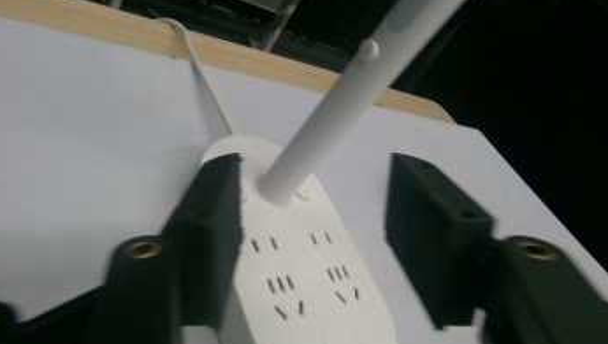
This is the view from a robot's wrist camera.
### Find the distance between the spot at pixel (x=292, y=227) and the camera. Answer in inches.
9.2

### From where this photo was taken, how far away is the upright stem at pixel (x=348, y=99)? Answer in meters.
0.192

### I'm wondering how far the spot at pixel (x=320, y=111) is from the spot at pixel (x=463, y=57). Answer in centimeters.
142.6

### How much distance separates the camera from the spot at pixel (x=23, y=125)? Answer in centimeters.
21.1

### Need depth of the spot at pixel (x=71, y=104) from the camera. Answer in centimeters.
23.9

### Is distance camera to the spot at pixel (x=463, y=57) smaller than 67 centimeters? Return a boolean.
false

